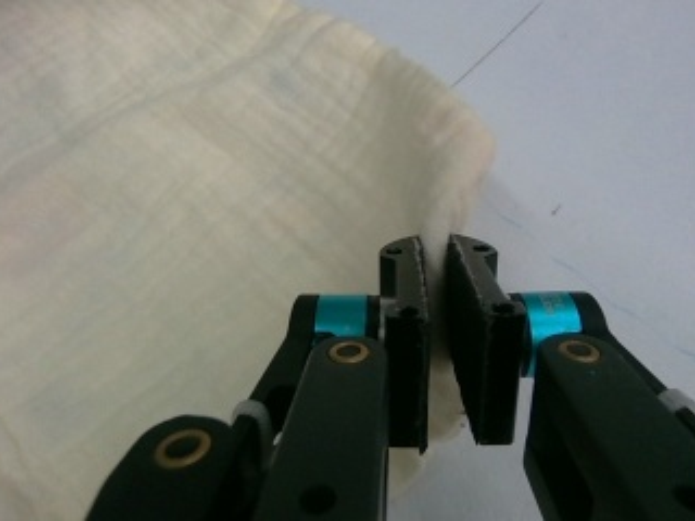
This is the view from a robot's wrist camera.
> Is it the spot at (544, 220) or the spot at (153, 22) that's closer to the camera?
The spot at (544, 220).
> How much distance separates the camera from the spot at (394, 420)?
The camera is 7.8 centimeters from the spot at (394, 420).
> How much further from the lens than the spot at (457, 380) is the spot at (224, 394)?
Estimated 3.7 centimeters.
